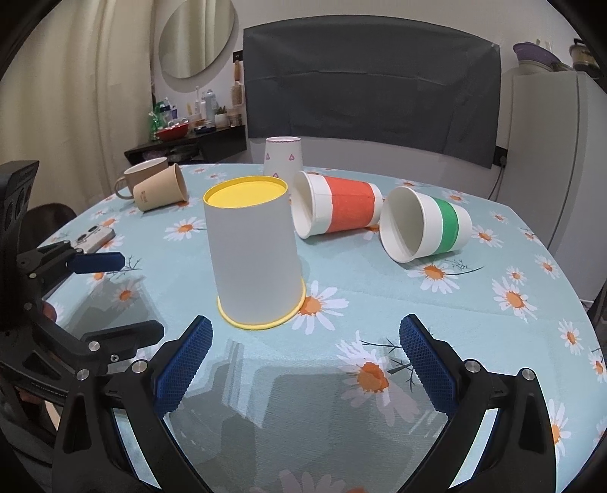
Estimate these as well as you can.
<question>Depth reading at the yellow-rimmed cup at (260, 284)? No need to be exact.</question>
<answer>approx. 143 mm</answer>
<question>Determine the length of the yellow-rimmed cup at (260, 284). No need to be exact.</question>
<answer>approx. 108 mm</answer>
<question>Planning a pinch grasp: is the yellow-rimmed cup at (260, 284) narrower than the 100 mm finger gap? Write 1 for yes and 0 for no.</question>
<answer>1</answer>
